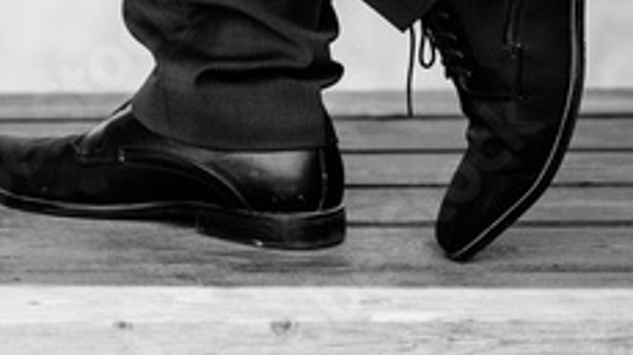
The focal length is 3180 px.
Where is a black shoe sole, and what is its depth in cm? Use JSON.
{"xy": [202, 221], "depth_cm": 228.0}
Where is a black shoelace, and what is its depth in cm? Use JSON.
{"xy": [433, 48], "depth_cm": 222.3}
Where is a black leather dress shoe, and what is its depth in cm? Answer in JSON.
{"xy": [524, 28], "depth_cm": 214.6}
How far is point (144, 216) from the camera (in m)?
2.32
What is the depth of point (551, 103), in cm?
214.0
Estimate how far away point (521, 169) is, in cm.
214.7
